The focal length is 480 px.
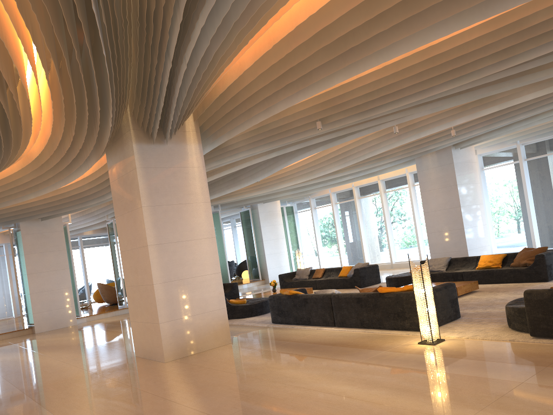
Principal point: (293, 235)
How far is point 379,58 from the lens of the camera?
5683mm

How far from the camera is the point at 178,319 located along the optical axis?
7.80m

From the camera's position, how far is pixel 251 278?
70.7 feet

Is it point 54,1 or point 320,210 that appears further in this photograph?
point 320,210

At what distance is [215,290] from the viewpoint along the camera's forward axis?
27.2 feet

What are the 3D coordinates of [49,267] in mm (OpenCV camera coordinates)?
(-7844, 1031, 15416)

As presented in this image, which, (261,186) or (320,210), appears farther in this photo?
(320,210)

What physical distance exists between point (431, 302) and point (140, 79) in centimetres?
474

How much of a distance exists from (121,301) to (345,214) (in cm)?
965

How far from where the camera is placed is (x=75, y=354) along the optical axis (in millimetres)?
9802

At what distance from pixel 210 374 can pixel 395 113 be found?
18.0 feet

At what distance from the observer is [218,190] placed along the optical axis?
15.8 metres

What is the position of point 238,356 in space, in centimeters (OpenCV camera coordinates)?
(-82, 183, 720)

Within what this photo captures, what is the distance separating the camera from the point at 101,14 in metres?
5.92

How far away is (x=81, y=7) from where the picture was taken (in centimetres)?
412

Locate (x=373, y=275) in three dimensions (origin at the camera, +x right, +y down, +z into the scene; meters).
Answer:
(2.33, 1.18, 13.90)

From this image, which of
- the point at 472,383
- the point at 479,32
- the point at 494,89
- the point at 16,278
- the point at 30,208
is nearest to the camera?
the point at 472,383

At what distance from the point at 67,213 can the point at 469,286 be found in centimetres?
1175

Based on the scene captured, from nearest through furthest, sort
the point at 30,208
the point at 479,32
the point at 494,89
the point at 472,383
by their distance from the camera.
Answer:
the point at 472,383 < the point at 479,32 < the point at 494,89 < the point at 30,208

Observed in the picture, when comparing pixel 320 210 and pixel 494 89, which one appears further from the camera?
pixel 320 210

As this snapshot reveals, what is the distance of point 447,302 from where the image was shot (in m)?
7.21

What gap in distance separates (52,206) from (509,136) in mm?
13714

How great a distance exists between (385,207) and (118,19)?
14552mm
